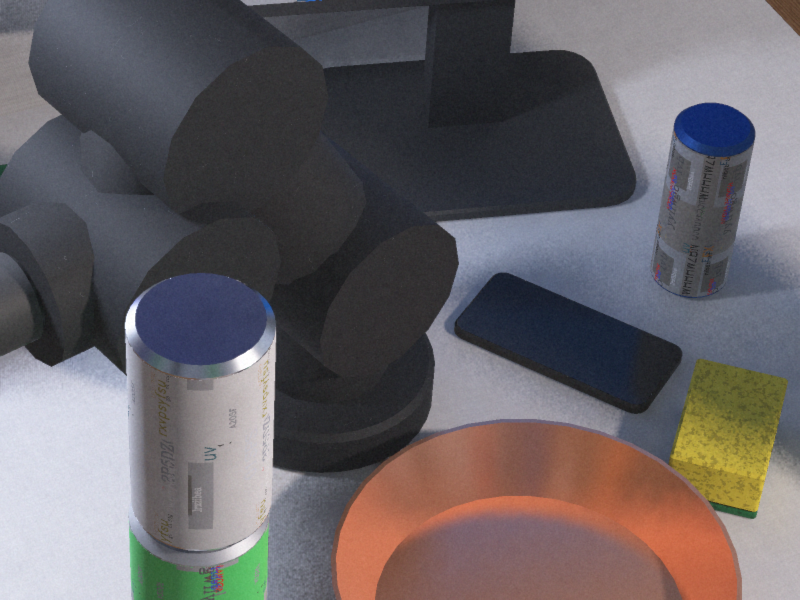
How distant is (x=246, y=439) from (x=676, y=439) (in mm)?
492

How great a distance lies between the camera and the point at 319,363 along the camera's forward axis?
5.009 ft

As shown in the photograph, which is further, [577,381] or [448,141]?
[448,141]

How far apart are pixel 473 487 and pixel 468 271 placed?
0.208 m

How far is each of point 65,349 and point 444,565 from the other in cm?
30.8

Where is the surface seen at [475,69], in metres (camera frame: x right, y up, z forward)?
(0.053, 0.163, 1.758)

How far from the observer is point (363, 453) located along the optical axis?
1.547 m

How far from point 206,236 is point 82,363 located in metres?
0.339

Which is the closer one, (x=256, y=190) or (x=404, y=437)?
(x=256, y=190)

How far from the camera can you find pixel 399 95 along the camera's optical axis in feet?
5.948

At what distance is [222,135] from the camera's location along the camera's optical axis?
1.287 meters

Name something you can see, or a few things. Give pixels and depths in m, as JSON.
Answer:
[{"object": "monitor", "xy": [475, 117], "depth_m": 1.789}, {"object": "can", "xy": [200, 410], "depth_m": 1.086}]

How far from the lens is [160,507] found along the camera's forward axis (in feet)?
3.730

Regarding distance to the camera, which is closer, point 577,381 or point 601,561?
point 601,561

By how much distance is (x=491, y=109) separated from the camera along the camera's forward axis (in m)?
1.787

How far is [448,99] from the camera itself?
5.817 feet

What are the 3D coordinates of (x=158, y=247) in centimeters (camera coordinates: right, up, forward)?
(-12.5, 2.7, 128.8)

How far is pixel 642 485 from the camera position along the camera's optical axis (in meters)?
1.523
